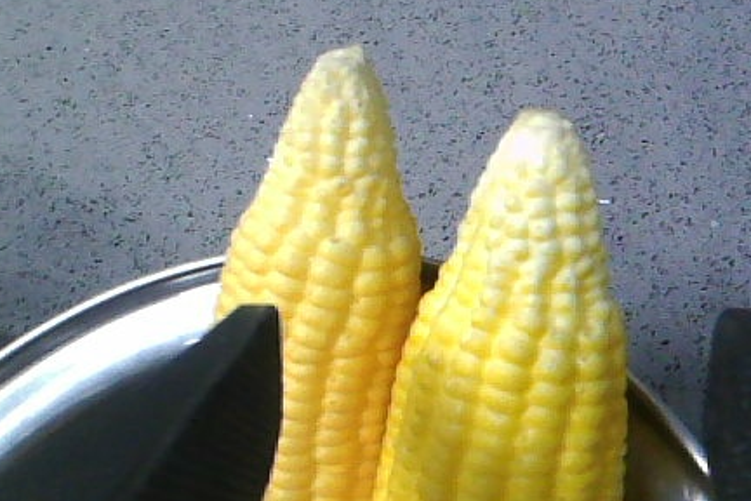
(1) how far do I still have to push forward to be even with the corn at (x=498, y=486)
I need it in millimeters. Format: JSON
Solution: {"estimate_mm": 6}
